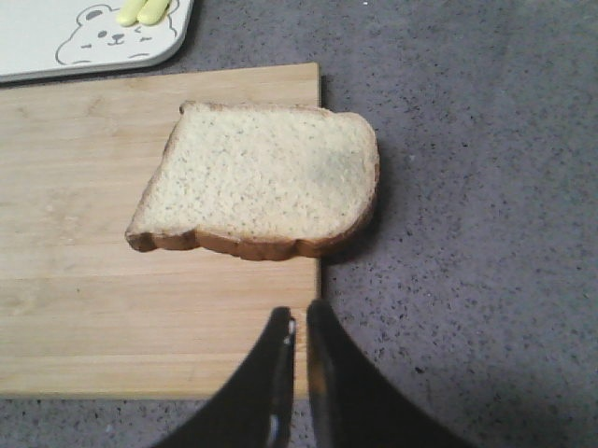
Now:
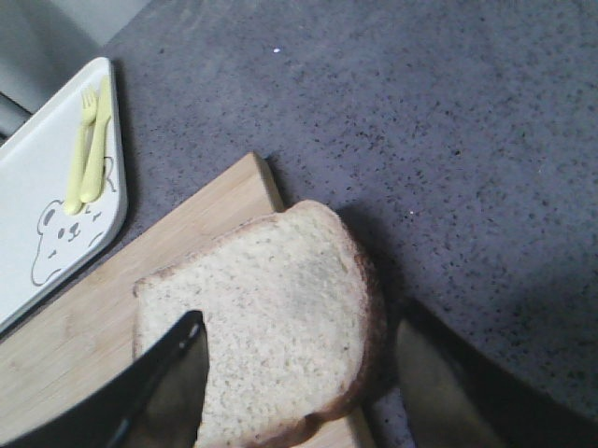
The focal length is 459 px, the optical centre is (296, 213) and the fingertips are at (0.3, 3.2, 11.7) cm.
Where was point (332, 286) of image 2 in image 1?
[350, 175]
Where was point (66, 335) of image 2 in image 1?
[88, 112]
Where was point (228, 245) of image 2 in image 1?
[279, 113]
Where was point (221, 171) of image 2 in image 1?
[283, 64]
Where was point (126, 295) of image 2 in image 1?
[161, 109]
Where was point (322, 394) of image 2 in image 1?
[315, 232]
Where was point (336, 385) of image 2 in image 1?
[327, 231]
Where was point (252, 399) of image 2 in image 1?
[259, 215]
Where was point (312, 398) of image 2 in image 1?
[306, 231]
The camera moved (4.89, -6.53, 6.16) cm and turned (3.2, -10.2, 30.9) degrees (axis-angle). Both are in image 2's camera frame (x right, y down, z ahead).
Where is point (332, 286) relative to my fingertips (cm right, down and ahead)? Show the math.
In image 1: (350, 175)
Lens distortion: small
Corrected for the turn = (350, 175) rotated by (-3.2, 10.2, -30.9) degrees = (409, 154)
Shift in y = 154 − 286 = -132 px
Pixels from centre = 154 − 213 = -59 px
Depth = (focal length × move down − pixels from centre × move ahead) / shift = (459 × (-6.53) − (-59) × 6.16) / (-132) = (-2997.27 − (-363.44)) / (-132) = -2633.83 / (-132) = 20.0 cm
Right of the camera = (x − centre x) × depth / focal length = (332 − 296) × 20.0 / 459 = 1.6 cm
Down from the camera = (y − centre y) × depth / focal length = (286 − 213) × 20.0 / 459 = 3.2 cm
Offset = (right, down, depth) − fingertips = (1.6, 3.2, 20.0) − (0.3, 3.2, 11.7) = (1.3, 0.0, 8.3) cm
Is that point where the fingertips would close? no
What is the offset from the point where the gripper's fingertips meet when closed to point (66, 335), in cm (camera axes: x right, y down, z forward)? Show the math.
In image 1: (88, 112)
Lens distortion: small
Corrected for the turn = (88, 112) rotated by (-3.2, 10.2, -30.9) degrees = (164, 235)
Shift in y = 235 − 335 = -100 px
Pixels from centre = 235 − 213 = 22 px
Depth = (focal length × move down − pixels from centre × move ahead) / shift = (459 × (-6.53) − 22 × 6.16) / (-100) = (-2997.27 − 135.52) / (-100) = -3132.79 / (-100) = 31.3 cm
Right of the camera ≈ -15.5 cm
Down from the camera ≈ 8.3 cm
Offset = (right, down, depth) − fingertips = (-15.5, 8.3, 31.3) − (0.3, 3.2, 11.7) = (-15.8, 5.1, 19.6) cm
Is that point where the fingertips would close? no
